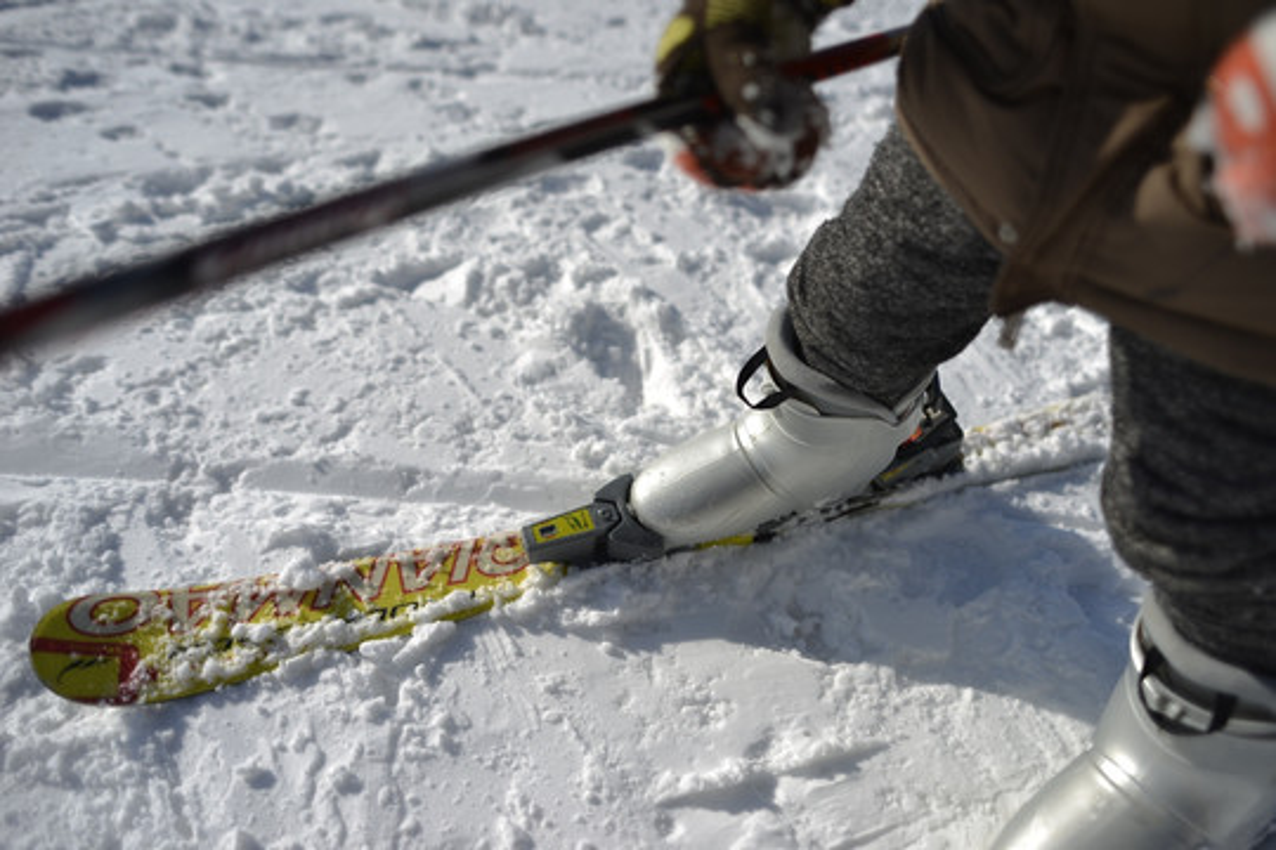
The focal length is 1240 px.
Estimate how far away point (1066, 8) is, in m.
0.641
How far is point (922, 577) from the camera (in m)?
1.085
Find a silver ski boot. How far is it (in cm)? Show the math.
Location: (762, 463)
Endpoints: (530, 548), (946, 402)
Apparent size = sqrt((946 - 530)^2 + (548 - 402)^2) = 441 px
Actual size: about 36.0 cm
Distance from the camera = focal length * actual size / apparent size = 1240 * 36.0 / 441 = 101.2 cm
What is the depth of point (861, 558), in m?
1.095
